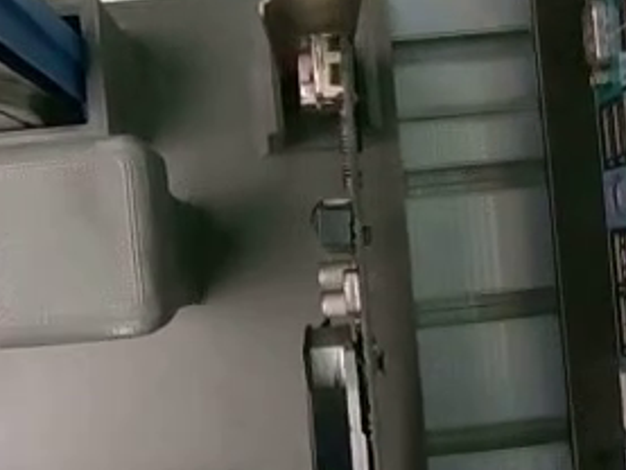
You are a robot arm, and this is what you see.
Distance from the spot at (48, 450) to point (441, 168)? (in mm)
It's about 146 mm.
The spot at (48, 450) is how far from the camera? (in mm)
That's 262 mm.
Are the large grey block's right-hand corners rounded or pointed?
Rounded
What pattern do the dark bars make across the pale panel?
Stripes
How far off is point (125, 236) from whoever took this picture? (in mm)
Estimated at 125 mm.
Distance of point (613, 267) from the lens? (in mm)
Approximately 254 mm.
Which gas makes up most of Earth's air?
Nitrogen
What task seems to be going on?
Handling electronic parts
